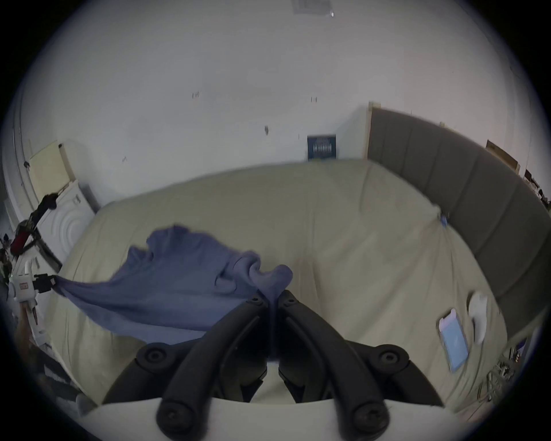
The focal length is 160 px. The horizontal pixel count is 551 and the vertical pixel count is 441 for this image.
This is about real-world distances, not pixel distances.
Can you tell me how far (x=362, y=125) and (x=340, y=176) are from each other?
0.47 meters

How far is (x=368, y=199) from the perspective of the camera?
0.48 meters

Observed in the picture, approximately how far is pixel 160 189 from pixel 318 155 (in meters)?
0.96

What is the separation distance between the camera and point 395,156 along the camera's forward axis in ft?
1.83

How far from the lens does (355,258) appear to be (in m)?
0.34

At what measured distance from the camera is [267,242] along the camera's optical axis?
0.41 m

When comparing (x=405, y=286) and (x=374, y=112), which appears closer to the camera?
(x=405, y=286)

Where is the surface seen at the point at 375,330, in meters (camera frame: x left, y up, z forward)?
(-0.182, -0.200, 0.216)

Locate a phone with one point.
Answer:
(452, 340)

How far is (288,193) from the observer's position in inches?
22.67

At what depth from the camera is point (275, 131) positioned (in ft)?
2.53

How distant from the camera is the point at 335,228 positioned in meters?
0.41

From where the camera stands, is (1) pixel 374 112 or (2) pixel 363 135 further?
(2) pixel 363 135

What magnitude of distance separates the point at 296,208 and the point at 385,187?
35.1 cm

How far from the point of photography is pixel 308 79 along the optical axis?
594 millimetres

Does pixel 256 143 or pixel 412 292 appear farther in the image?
pixel 256 143

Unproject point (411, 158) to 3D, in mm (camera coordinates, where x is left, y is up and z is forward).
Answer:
(-537, 247, 468)

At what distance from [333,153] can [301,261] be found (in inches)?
29.85
